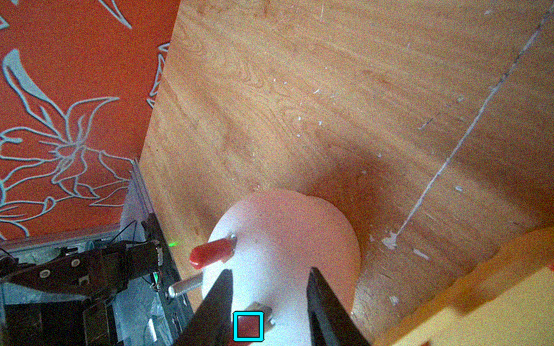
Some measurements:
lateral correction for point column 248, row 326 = Left
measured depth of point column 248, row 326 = 93 millimetres
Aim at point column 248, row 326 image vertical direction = Down
